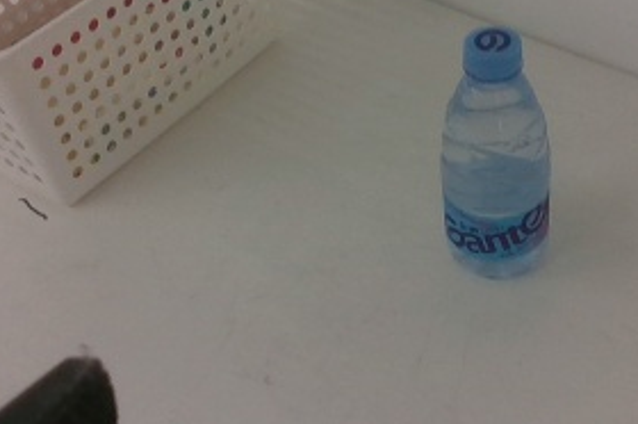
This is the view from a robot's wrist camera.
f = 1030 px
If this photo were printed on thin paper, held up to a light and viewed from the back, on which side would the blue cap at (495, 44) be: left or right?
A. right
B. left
B
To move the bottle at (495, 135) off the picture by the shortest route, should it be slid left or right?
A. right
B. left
A
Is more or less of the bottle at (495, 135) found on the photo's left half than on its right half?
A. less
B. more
A
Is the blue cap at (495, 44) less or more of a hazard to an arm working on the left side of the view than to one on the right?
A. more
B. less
B
